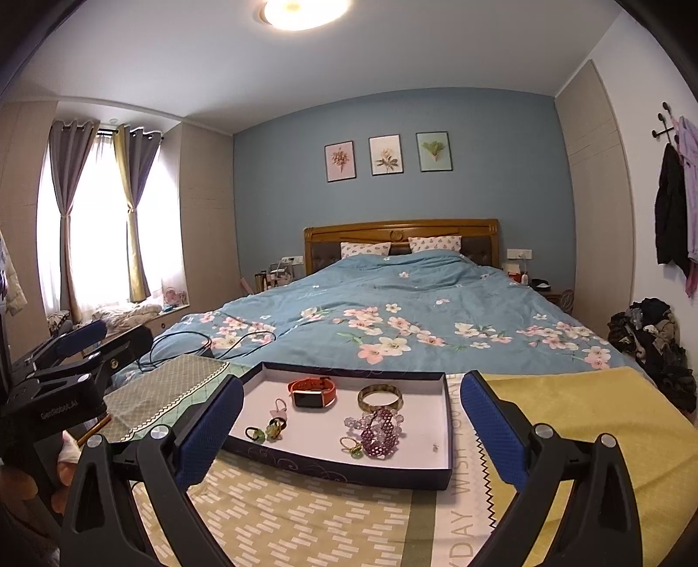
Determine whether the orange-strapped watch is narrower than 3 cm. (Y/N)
N

